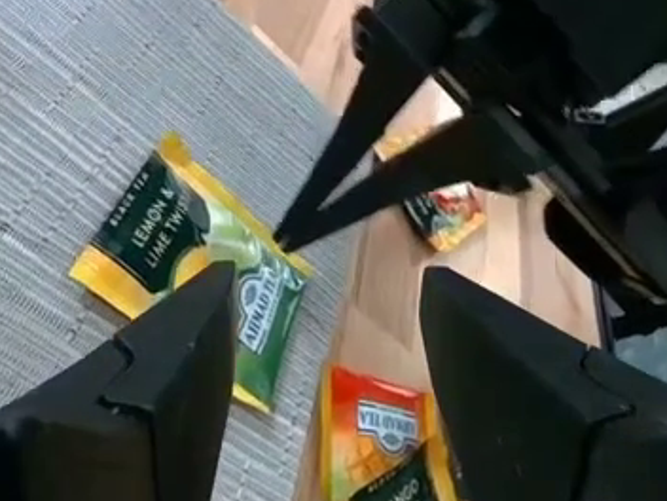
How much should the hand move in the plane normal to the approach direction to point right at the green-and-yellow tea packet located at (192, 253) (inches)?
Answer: The gripper should go 1.6 inches left and 1.3 inches down.
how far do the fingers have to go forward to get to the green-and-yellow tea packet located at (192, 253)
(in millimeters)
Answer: About 84 millimeters, forward only.
